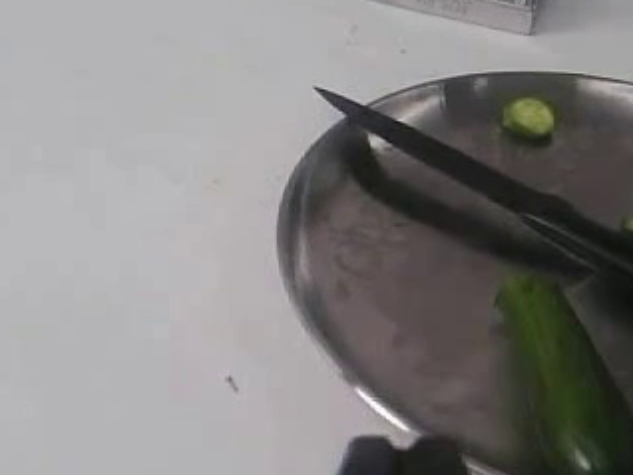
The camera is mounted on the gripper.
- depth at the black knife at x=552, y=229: 37.8 cm
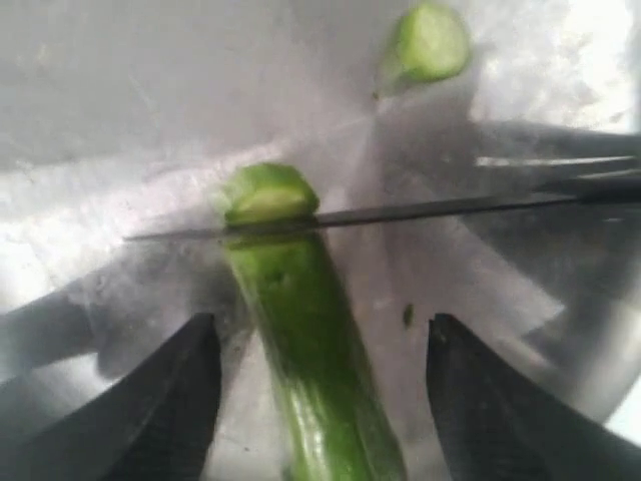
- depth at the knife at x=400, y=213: 15.4 cm
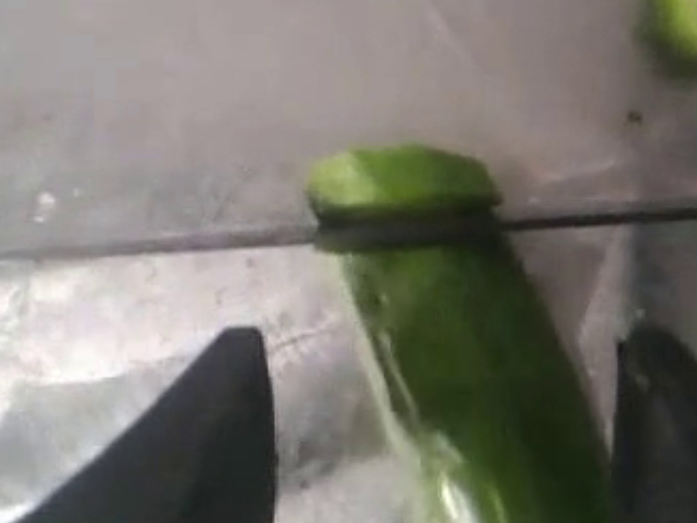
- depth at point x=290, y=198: 15.0 cm
